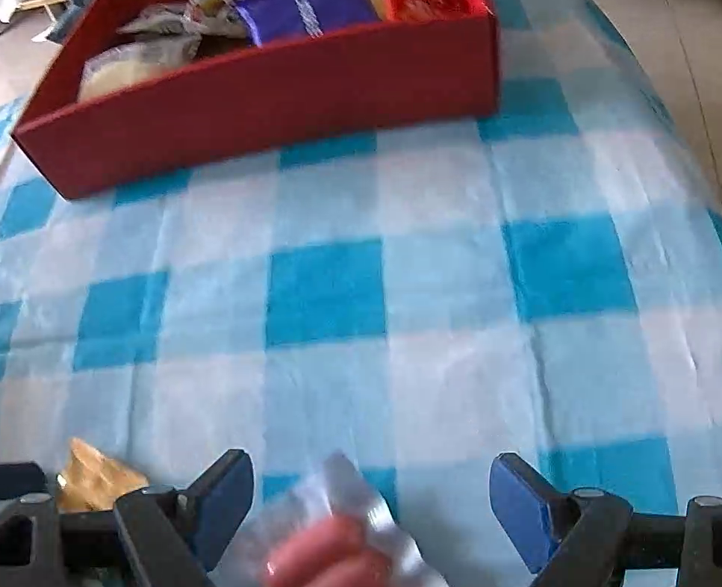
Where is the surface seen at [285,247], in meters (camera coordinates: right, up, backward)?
(-0.038, 0.023, -0.278)

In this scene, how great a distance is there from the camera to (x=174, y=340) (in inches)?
10.36

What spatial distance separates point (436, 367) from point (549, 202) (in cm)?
10.4

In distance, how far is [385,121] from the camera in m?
0.302

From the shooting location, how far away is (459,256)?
25.7 cm

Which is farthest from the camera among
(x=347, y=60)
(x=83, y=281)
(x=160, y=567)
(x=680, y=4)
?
(x=680, y=4)

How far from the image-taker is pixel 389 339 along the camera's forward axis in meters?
0.242

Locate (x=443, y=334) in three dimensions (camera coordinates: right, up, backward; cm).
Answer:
(3.5, -1.7, -23.8)

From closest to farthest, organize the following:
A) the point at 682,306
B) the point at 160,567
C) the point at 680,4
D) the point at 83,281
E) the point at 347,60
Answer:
the point at 160,567 < the point at 682,306 < the point at 347,60 < the point at 83,281 < the point at 680,4

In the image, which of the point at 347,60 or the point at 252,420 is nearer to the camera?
the point at 252,420

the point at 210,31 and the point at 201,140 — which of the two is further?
the point at 210,31

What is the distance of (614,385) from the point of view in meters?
0.213

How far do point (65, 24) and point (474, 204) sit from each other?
0.400 metres

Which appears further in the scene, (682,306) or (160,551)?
(682,306)

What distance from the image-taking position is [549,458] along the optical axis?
0.670 feet

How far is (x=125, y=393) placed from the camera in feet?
0.833

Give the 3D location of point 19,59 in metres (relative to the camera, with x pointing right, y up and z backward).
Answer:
(-0.867, 0.613, -1.133)

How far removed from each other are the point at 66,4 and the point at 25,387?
1264mm

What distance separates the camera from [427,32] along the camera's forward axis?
25.1 centimetres

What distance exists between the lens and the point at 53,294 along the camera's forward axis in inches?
11.78

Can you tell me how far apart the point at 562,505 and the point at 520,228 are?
0.601 feet

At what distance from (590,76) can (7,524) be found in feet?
1.160

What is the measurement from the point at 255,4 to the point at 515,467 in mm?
309
